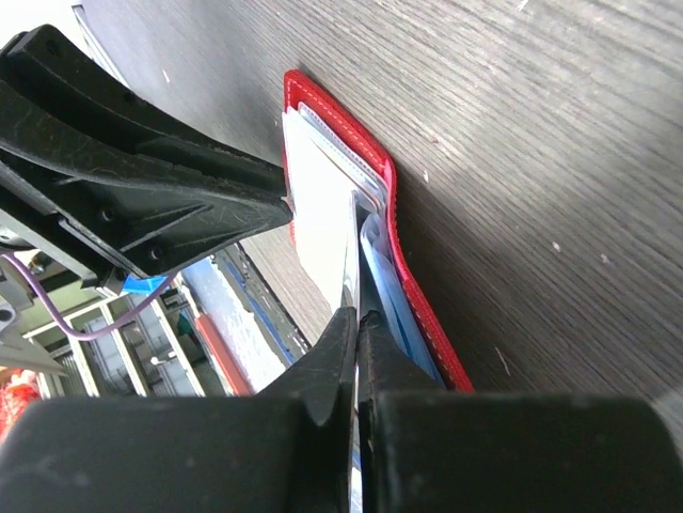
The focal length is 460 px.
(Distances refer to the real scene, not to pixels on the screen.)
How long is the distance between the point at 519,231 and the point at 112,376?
4470mm

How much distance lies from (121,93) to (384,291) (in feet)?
0.504

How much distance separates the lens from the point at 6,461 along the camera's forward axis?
0.032m

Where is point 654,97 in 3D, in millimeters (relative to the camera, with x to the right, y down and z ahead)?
(51, -26, 72)

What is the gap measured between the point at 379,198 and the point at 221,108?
0.548 feet

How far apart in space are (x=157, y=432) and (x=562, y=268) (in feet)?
0.316

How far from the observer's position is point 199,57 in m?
0.271

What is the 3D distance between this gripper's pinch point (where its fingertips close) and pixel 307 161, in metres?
0.066

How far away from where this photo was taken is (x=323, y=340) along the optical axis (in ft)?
0.366

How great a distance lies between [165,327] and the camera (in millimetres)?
4207

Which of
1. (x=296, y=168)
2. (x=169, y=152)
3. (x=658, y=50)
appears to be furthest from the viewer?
(x=169, y=152)

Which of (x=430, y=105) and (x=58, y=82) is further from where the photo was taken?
(x=58, y=82)

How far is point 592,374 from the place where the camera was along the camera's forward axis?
0.109 metres

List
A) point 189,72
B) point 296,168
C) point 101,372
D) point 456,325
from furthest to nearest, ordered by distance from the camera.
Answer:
point 101,372 > point 189,72 > point 296,168 > point 456,325

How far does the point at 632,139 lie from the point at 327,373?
7.0 cm

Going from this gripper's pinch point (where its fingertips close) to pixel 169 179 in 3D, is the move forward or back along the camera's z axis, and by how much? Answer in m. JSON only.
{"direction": "forward", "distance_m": 0.046}

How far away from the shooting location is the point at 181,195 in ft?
0.656

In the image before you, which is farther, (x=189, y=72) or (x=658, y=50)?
(x=189, y=72)

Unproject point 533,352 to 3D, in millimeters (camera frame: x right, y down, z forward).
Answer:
(53, 27, 125)

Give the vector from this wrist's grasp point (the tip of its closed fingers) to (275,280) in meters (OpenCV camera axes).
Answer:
(-0.053, -0.002, 0.193)

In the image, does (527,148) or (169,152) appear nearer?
(527,148)

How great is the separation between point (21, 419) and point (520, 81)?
9.7 centimetres

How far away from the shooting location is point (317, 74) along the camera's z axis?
0.534 feet

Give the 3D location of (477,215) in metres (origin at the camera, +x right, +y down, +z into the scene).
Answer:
(0.036, -0.011, 0.122)

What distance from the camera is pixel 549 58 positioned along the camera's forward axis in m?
0.085

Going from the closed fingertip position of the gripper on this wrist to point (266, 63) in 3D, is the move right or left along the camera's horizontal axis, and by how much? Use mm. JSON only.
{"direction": "left", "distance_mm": 36}

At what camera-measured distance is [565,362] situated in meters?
0.116
